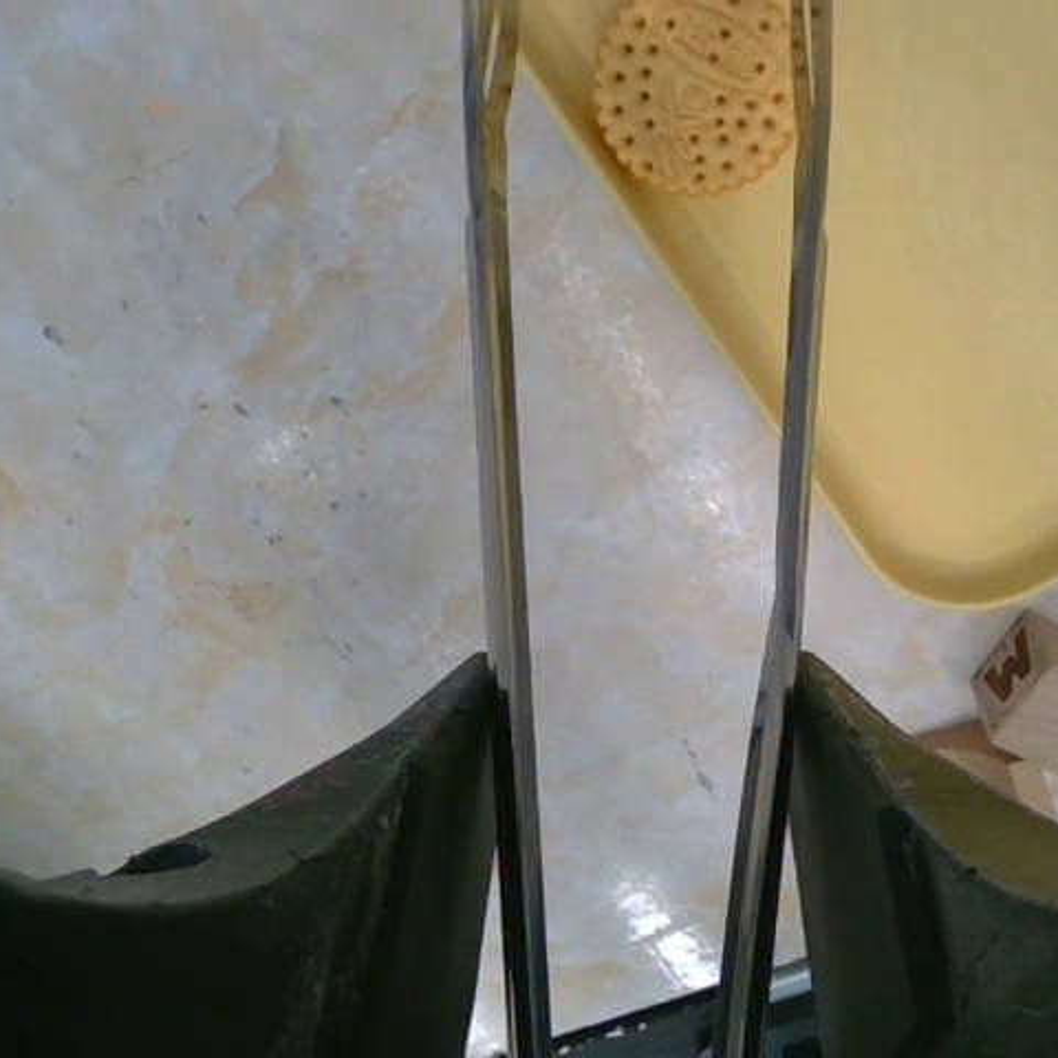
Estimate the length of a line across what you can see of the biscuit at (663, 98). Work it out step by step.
Real span ≈ 4.4 cm
Edge pixels: (596, 98), (787, 98)
Apparent span = 787 − 596 = 191 px
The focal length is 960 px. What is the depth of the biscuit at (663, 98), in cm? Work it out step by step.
Depth = focal length × real span ÷ apparent span = 960 × 4.4 ÷ 191 = 22.1 cm
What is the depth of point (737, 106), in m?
0.217
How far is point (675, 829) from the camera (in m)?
0.323
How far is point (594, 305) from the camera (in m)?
0.251
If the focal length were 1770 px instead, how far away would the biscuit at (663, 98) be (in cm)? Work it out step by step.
Depth = focal length × real span ÷ apparent span = 1770 × 4.4 ÷ 191 = 40.8 cm
